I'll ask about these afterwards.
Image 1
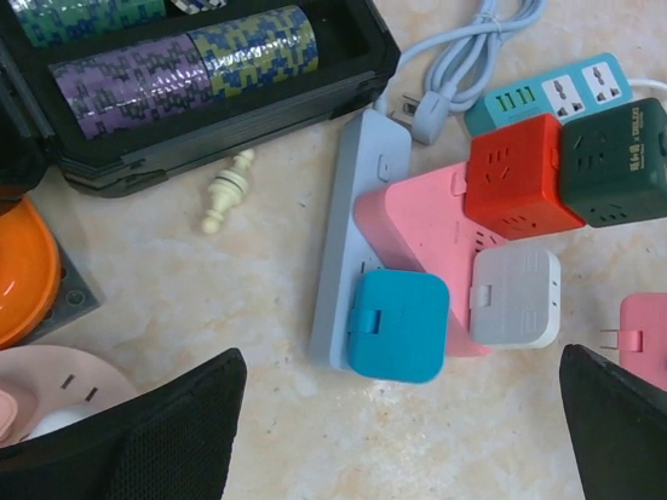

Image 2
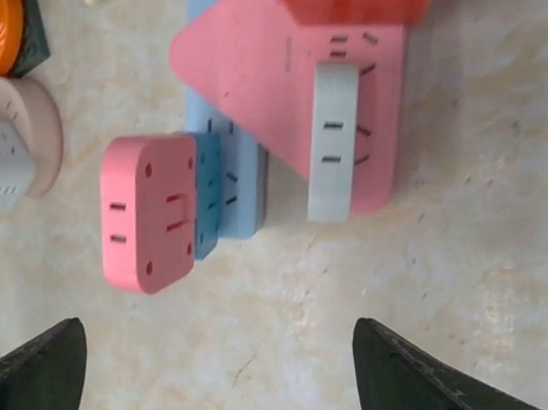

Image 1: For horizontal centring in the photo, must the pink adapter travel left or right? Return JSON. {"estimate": "left"}
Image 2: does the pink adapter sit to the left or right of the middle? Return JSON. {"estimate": "left"}
